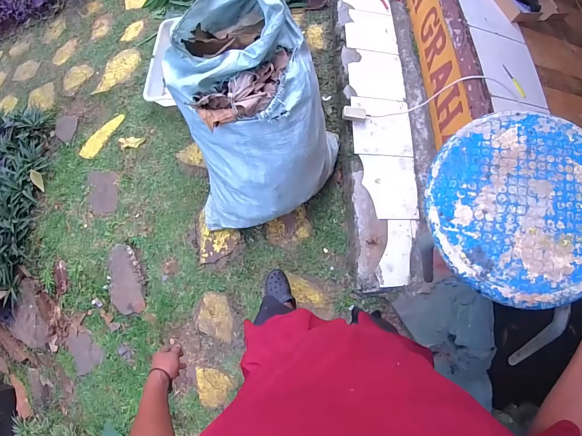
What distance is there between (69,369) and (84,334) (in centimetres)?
26.0

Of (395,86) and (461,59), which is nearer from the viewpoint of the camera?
(461,59)

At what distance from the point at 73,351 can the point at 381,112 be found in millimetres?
2143

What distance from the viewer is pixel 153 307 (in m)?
1.594

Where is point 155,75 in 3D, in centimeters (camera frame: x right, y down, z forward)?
(-75.5, -77.6, 169.4)

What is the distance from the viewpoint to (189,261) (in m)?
1.579

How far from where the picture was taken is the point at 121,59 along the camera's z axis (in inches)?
76.20

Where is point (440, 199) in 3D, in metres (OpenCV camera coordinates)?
(0.209, -0.026, 0.456)

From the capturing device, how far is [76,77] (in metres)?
1.910

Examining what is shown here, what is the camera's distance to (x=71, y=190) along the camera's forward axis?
1.710m

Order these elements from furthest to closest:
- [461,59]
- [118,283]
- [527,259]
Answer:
[118,283] > [461,59] > [527,259]

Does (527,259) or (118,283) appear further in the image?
(118,283)

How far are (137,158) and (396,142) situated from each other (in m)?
1.365

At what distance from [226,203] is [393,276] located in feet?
2.619

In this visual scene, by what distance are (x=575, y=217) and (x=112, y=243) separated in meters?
1.859

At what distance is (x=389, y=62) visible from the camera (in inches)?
67.34

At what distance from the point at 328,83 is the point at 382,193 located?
72.7 centimetres

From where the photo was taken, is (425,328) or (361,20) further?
(361,20)

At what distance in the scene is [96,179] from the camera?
1.736m

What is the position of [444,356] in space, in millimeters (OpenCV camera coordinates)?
(611, 567, 1231)

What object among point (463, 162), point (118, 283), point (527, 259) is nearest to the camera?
point (527, 259)

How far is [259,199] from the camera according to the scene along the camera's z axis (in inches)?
53.49

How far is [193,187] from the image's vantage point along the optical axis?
65.54 inches
